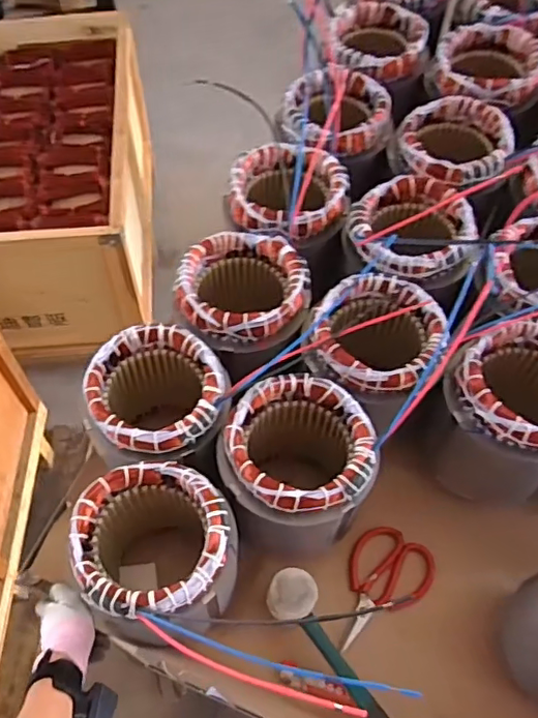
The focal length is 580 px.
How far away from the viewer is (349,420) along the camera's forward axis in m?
0.565

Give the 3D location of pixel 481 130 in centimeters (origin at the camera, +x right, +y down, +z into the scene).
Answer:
(26.3, -27.2, 82.9)

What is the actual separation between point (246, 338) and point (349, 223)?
18.6cm

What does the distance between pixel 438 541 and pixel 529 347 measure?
0.796ft

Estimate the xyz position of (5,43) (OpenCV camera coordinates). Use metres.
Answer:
(-0.739, -0.835, 1.719)

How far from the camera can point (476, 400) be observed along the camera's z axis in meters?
0.580

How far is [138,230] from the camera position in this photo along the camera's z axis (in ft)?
5.512

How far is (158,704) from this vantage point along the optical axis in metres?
1.128

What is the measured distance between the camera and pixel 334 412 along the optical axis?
0.583m

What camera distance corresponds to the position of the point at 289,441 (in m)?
0.645

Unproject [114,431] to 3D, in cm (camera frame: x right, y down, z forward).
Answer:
(-15.2, 7.6, 54.2)

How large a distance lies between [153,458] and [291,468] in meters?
0.185

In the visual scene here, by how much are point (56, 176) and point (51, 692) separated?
127.2 cm

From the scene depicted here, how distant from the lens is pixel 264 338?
638 millimetres

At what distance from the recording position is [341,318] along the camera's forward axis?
2.189ft

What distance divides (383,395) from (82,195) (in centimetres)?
107.3

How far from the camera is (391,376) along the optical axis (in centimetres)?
59.3
